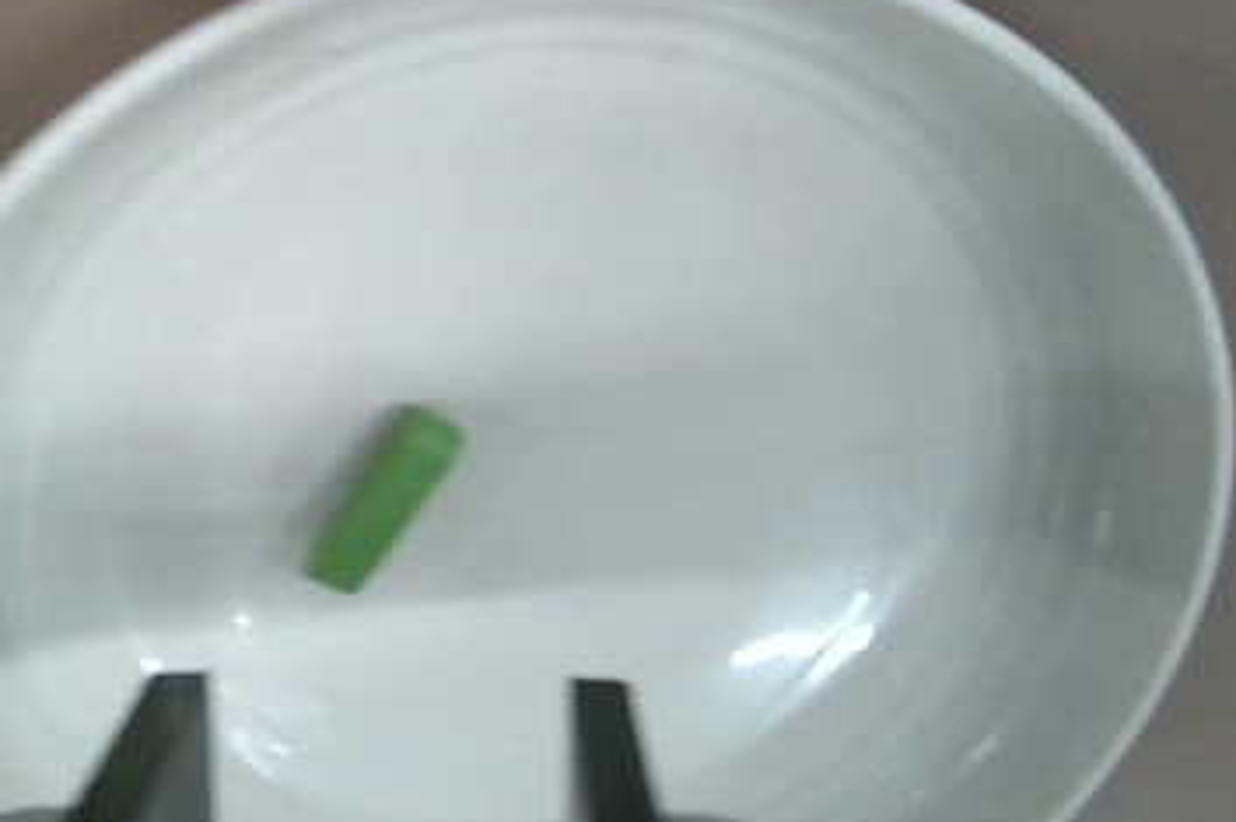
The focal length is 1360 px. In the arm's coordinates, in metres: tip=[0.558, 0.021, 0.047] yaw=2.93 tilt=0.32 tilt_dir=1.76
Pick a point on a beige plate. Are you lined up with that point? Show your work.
Beige plate: pixel (758, 299)
Going straight down, the gripper lands at: (373, 551)
Error right in the image: about 0.059 m
Error up in the image: about 0.036 m
Image right, in the arm's axes = (cos(yaw), sin(yaw)) = (cos(2.93), sin(2.93)) = (-0.978, 0.210)
Image up, in the arm's axes = (-sin(yaw), cos(yaw)) = (-0.210, -0.978)
Move = error right * image right + error up * image up = 0.059 * (-0.978, 0.210) + 0.036 * (-0.210, -0.978) = (-0.065, -0.023) m
New position = tip + move = (0.558, 0.021) + (-0.065, -0.023) = (0.493, -0.002) m
Length of the move = sqrt((-0.065)^2 + (-0.023)^2) = 0.069 m
Lined up (within 0.02 m)? 0.069 >= 0.02, so no
